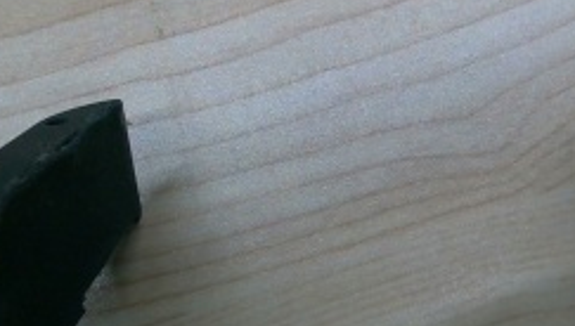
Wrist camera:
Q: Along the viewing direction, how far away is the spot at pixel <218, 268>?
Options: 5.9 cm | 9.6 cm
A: 9.6 cm
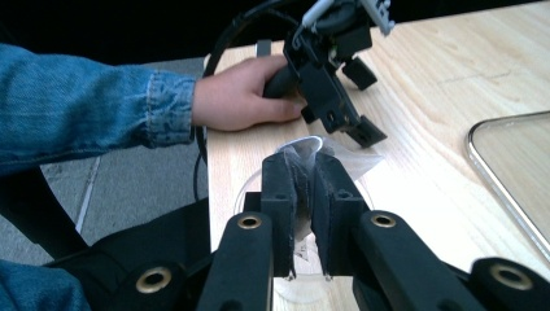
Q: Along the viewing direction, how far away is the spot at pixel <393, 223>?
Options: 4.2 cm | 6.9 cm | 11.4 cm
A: 6.9 cm
